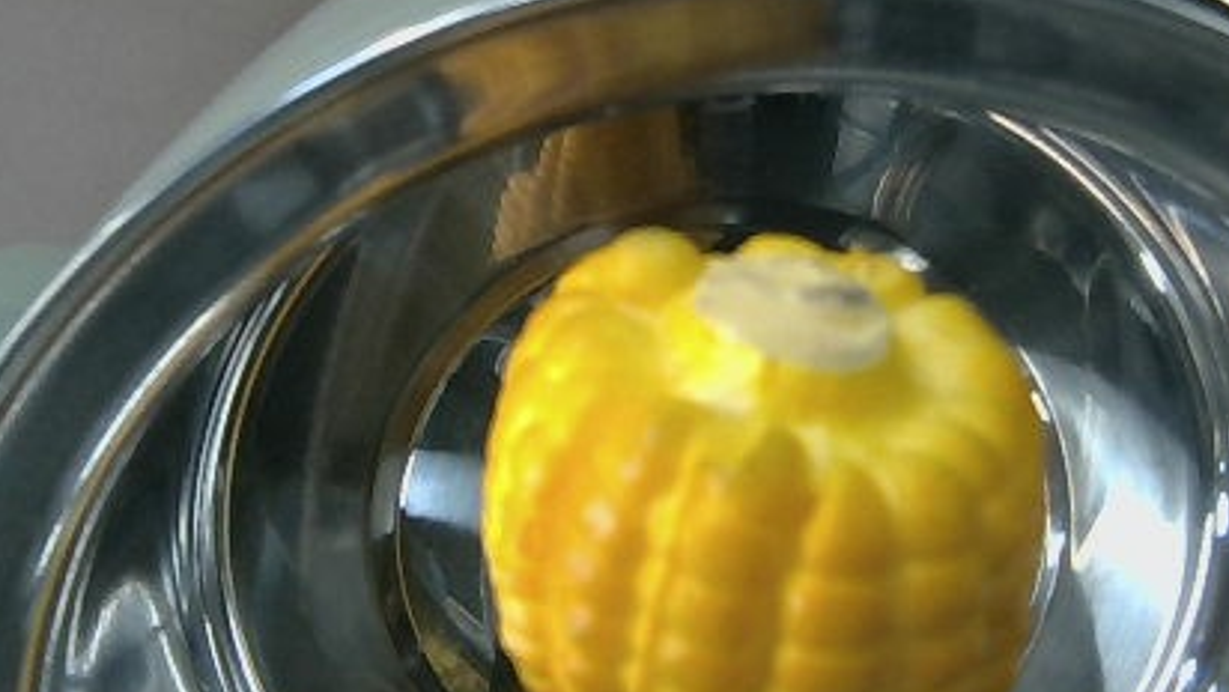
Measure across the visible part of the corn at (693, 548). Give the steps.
Actual size ≈ 4.6 cm
Endpoints: (487, 548), (1039, 548)
Size in the image = 1039 - 487 = 552 px
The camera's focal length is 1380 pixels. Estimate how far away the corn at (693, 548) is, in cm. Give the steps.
Depth = focal length * actual size / size in the image = 1380 * 4.6 / 552 = 11.5 cm
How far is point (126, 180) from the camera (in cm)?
29.2
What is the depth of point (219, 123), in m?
0.156
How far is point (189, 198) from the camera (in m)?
0.152
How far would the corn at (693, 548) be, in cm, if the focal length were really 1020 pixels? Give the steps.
Depth = focal length * actual size / size in the image = 1020 * 4.6 / 552 = 8.5 cm
